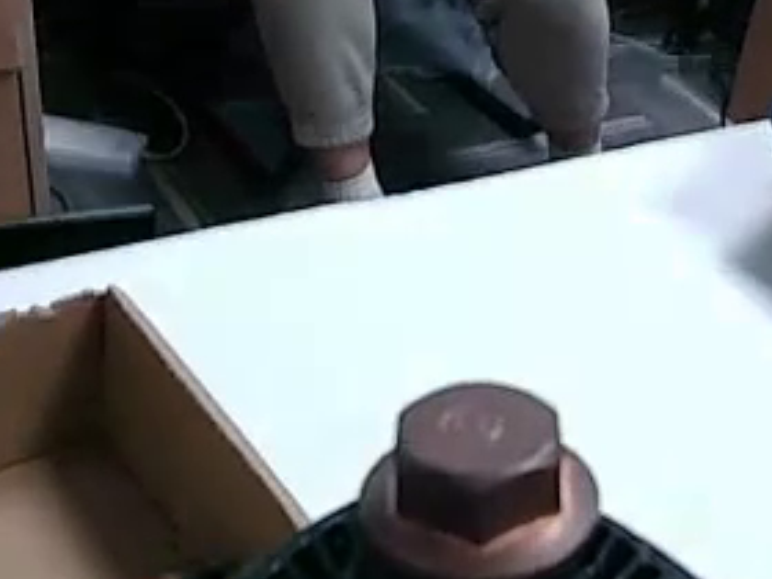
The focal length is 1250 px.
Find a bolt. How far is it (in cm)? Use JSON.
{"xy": [475, 450], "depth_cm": 11.1}
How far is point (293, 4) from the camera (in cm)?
118.3
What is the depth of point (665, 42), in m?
2.071
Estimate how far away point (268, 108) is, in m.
1.642
